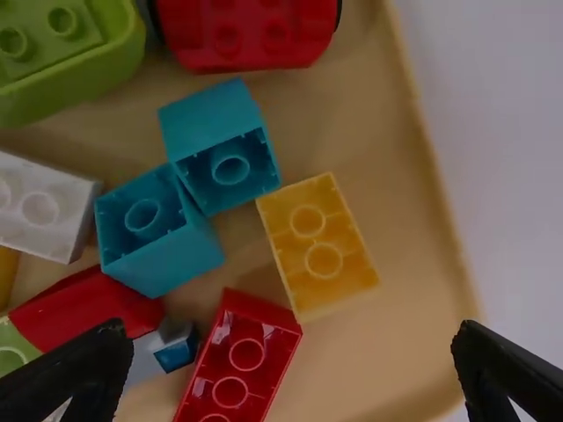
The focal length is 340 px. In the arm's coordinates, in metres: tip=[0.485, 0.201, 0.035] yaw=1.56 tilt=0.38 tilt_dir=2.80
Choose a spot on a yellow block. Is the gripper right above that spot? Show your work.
Yellow block: at (318, 251)
Going straight down, the gripper lands at: (274, 283)
Gap right in the image ≈ 0.015 m
Gap up in the image ≈ 0.018 m
Image right, in the arm's axes = (cos(yaw), sin(yaw)) = (cos(1.56), sin(1.56)) = (0.011, 1.000)
Image up, in the arm's axes = (-sin(yaw), cos(yaw)) = (-1.000, 0.011)
Move = gap right × image right + gap up × image up = 0.015 × (0.011, 1.000) + 0.018 × (-1.000, 0.011) = (-0.018, 0.015) m
Target = tip + move = (0.485, 0.201) + (-0.018, 0.015) = (0.467, 0.216) m
Distance to move = √((-0.018)² + 0.015²) = 0.023 m
Lined up (within 0.02 m)? 0.023 ≥ 0.02, so no
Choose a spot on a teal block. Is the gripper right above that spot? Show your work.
Teal block: at (212, 123)
Going straight down, the gripper lands at: (274, 283)
Gap right in the image ≈ -0.022 m
Gap up in the image ≈ 0.063 m
Image right, in the arm's axes = (cos(yaw), sin(yaw)) = (cos(1.56), sin(1.56)) = (0.011, 1.000)
Image up, in the arm's axes = (-sin(yaw), cos(yaw)) = (-1.000, 0.011)
Move = gap right × image right + gap up × image up = -0.022 × (0.011, 1.000) + 0.063 × (-1.000, 0.011) = (-0.063, -0.021) m
Target = tip + move = (0.485, 0.201) + (-0.063, -0.021) = (0.422, 0.180) m
Distance to move = √((-0.063)² + (-0.021)²) = 0.066 m
Lined up (within 0.02 m)? 0.066 ≥ 0.02, so no
